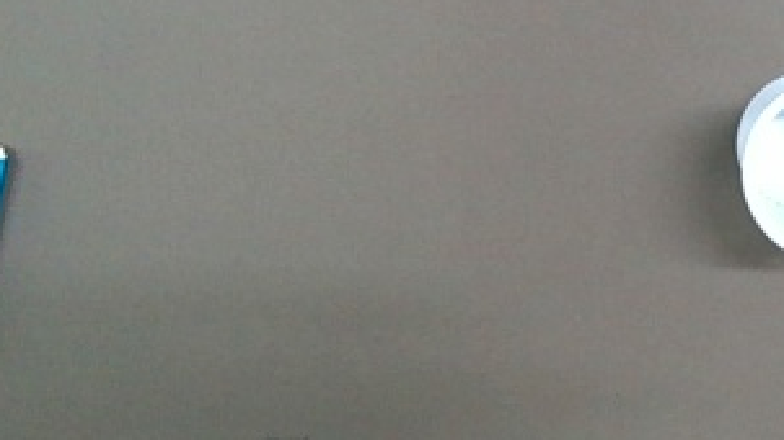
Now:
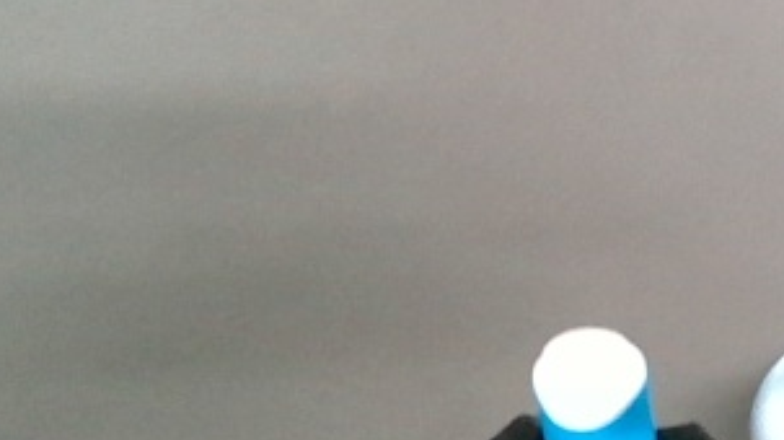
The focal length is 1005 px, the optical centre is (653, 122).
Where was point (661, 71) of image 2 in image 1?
out of view
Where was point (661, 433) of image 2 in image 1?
on the gripper
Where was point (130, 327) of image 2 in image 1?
[283, 36]
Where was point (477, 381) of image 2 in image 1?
[526, 97]
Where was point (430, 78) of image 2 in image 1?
out of view
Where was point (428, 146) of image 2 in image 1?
out of view
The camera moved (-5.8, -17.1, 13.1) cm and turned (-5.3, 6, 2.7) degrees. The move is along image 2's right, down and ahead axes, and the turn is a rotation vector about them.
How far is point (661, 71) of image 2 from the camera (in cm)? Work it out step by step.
In image 1: out of view, so can't triangulate
Depth by eye ≈ 40.6 cm
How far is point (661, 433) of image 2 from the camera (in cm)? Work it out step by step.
In image 1: it moves with the camera, so can't triangulate
Depth by eye ≈ 15.1 cm
